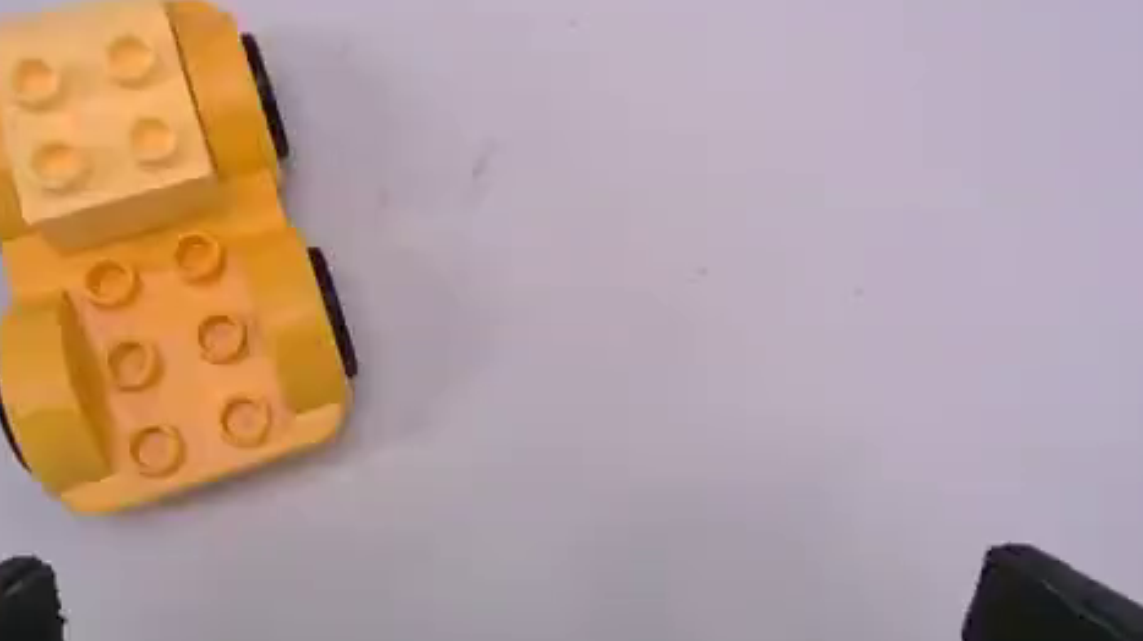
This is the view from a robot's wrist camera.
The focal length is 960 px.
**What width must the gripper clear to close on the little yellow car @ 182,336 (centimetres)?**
5.1 cm

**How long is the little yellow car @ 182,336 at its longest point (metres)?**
0.089 m

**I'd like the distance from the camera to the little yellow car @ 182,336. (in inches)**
6.9 in

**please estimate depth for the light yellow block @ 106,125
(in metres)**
0.166 m

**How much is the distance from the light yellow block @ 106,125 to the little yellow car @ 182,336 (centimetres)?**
3.9 cm

